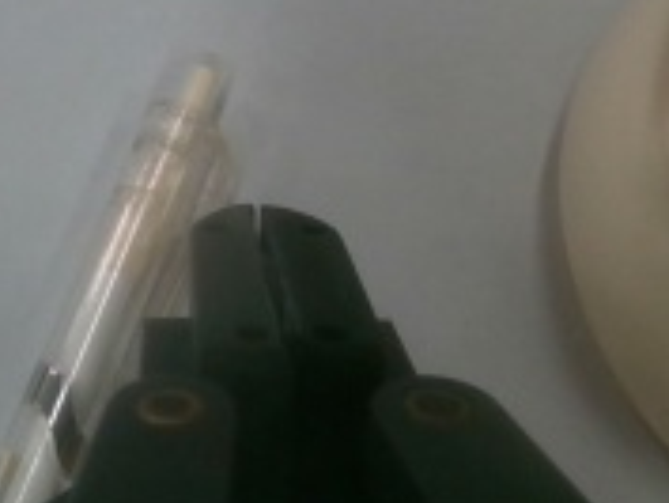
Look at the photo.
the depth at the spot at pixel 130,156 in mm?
Roughly 127 millimeters.
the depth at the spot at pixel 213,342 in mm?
Roughly 78 millimeters.
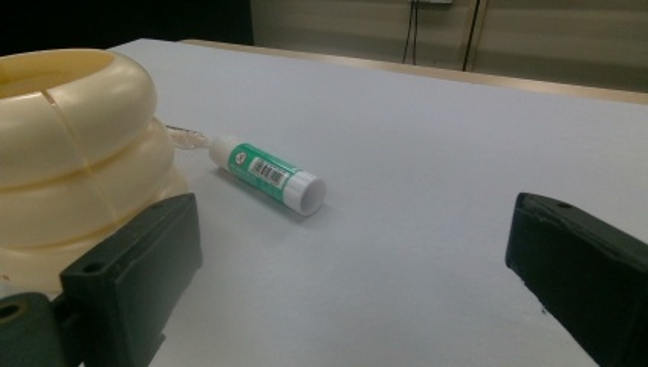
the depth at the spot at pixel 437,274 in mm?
Roughly 172 millimeters.
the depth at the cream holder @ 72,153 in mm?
Roughly 132 millimeters.
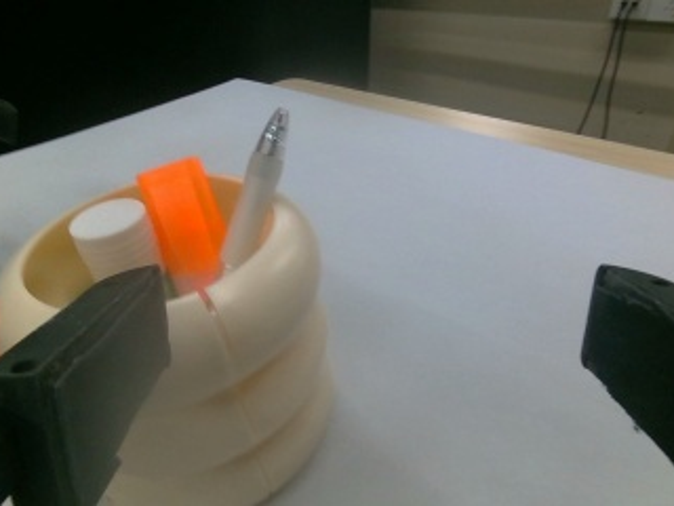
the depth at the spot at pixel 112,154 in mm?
Roughly 462 millimeters.
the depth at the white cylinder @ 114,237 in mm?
Roughly 149 millimeters.
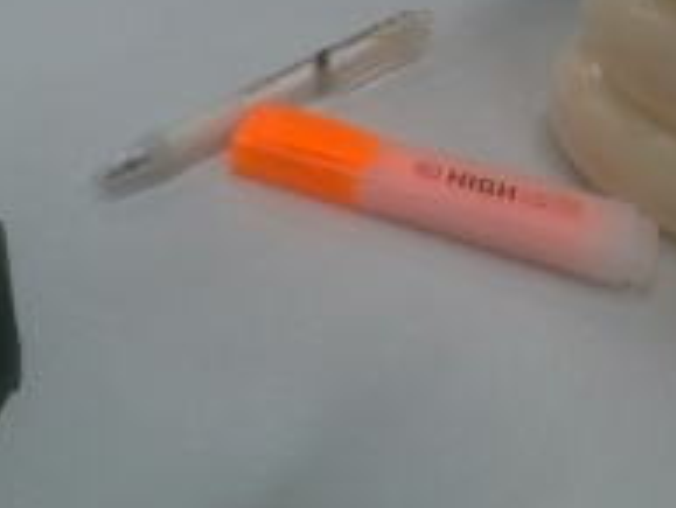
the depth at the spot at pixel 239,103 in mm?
Roughly 234 millimeters.
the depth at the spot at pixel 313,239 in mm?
Roughly 214 millimeters.
